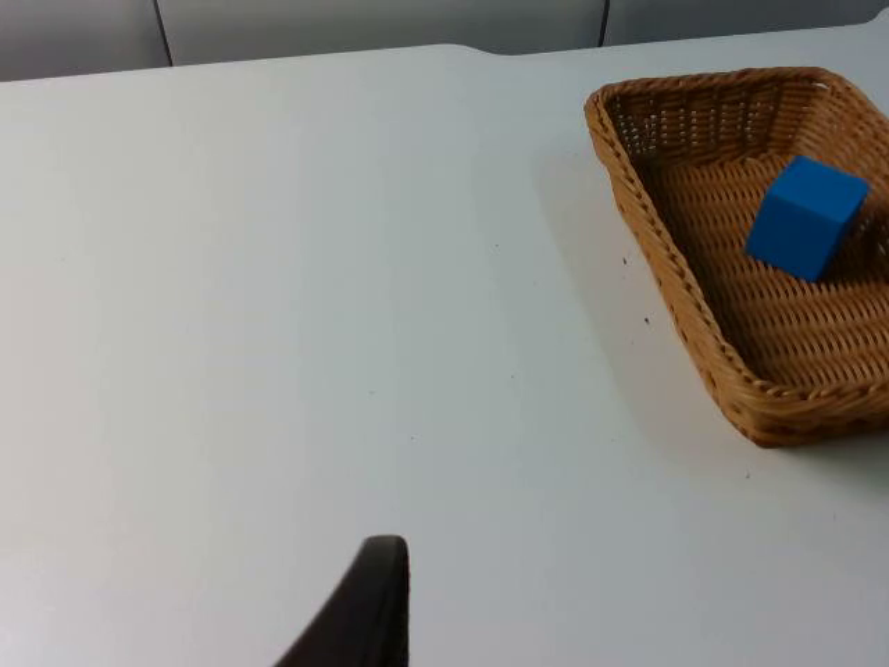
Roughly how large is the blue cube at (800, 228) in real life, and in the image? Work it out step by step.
Real span ≈ 6.8 cm
Endpoints: (782, 268), (828, 167)
Apparent span = √((828 - 782)² + (268 - 167)²) = 111 px
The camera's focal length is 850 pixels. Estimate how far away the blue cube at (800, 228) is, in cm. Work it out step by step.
Distance from the camera = focal length × real span / apparent span = 850 × 6.8 / 111 = 52.1 cm
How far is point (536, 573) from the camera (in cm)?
42.8
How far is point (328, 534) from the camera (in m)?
0.441
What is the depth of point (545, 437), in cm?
48.4
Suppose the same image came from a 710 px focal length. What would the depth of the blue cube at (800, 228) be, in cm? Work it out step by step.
Distance from the camera = focal length × real span / apparent span = 710 × 6.8 / 111 = 43.5 cm
